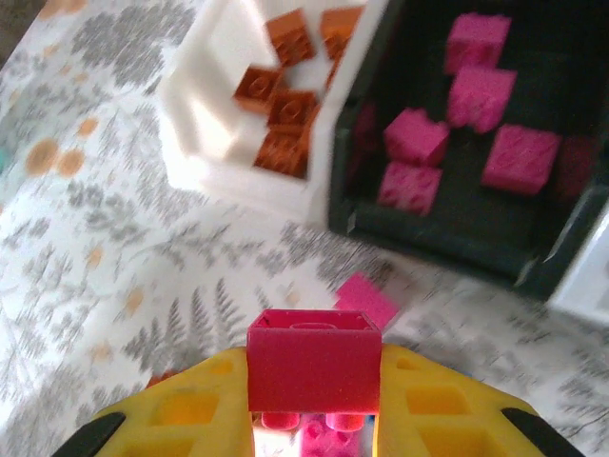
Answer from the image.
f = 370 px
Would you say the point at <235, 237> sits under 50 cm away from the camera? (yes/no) yes
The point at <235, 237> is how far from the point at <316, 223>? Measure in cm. about 7.8 cm
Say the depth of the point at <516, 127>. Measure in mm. about 236 mm
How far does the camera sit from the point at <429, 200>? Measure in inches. about 8.6 in
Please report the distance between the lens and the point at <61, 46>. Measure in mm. about 408 mm
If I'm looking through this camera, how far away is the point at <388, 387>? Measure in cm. about 7.1 cm
